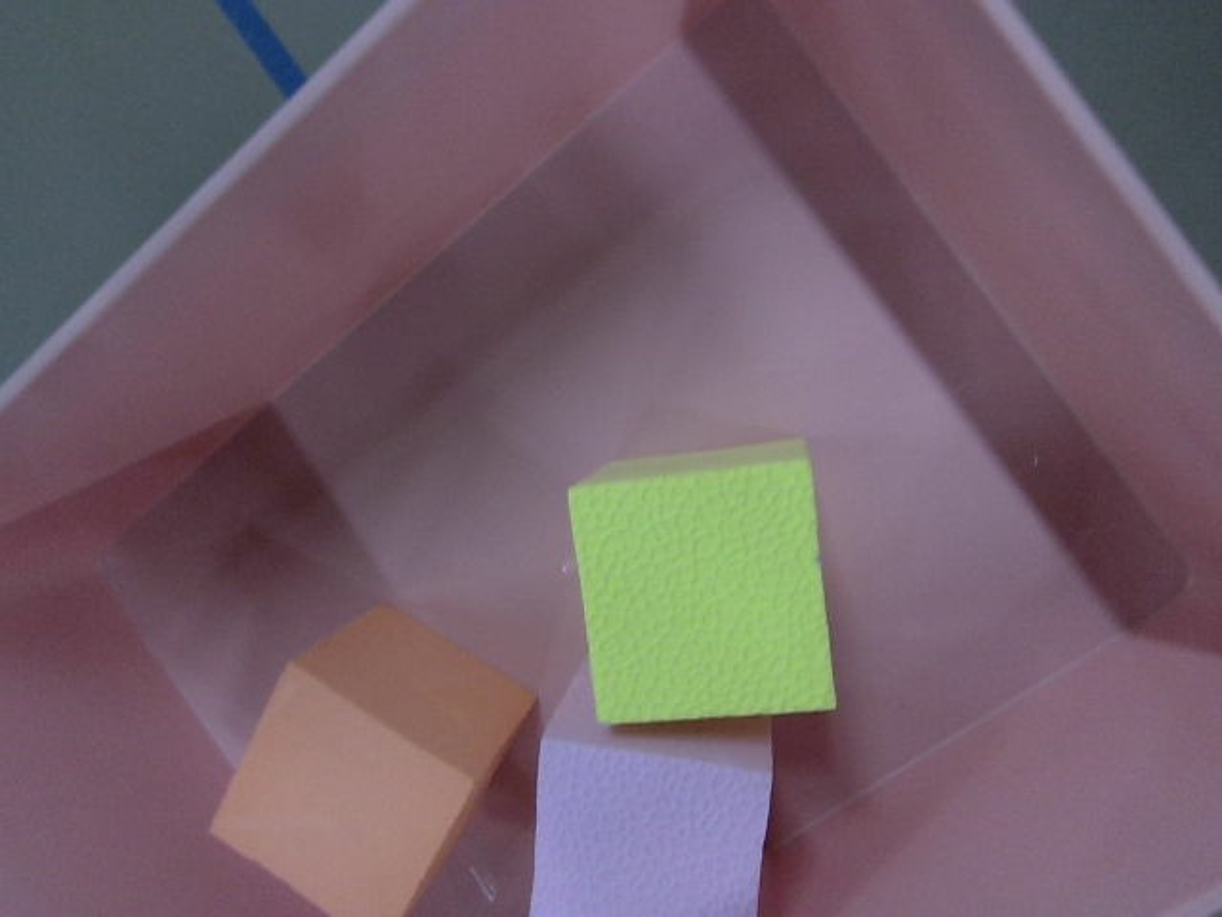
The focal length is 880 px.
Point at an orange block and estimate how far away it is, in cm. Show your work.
Position in the image: (384, 734)
Endpoints: (269, 703), (462, 823)
Size in pixels = √((462 - 269)² + (823 - 703)²) = 227 px
Real size ≈ 6.4 cm
Distance from the camera = focal length · real size / size in pixels = 880 · 6.4 / 227 = 24.8 cm
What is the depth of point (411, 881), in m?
0.244
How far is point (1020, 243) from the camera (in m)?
0.219
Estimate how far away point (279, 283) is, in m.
0.247
